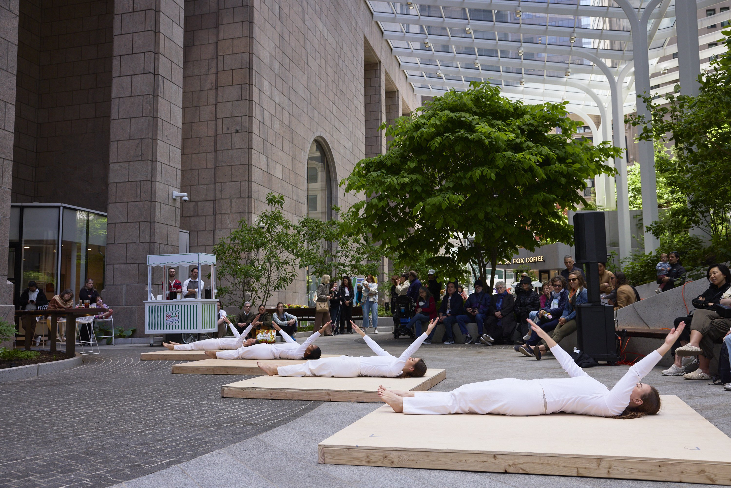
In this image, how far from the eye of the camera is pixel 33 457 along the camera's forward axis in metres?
4.67

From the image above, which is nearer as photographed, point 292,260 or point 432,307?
point 432,307

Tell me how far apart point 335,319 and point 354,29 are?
66.0 ft

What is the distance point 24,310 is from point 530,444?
1307 centimetres

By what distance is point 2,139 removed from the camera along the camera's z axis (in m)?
12.0

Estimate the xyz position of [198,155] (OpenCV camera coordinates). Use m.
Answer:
(-6.08, -3.22, 21.91)

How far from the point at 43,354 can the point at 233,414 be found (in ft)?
23.9

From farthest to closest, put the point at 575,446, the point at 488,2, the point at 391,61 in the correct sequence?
the point at 391,61, the point at 488,2, the point at 575,446

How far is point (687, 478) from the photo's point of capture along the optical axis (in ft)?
12.4

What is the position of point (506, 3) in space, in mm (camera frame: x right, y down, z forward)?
(6462, -11021, 27547)

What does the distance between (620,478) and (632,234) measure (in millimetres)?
30612

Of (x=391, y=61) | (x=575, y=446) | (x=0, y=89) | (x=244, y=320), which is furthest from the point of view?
(x=391, y=61)

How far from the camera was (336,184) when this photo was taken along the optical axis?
101ft

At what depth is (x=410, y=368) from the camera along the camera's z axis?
775 centimetres

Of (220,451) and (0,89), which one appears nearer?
(220,451)

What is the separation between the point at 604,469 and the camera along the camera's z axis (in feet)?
12.8

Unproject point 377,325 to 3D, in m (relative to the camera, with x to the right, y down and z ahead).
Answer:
(0.45, 3.06, 22.64)

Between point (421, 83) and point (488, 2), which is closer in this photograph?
point (488, 2)

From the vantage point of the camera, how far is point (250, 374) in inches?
386

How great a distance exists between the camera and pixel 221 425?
5.83 meters

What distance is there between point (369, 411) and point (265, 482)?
2.55 metres

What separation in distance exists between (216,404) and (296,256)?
12745 mm

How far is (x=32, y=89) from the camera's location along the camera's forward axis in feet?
77.1
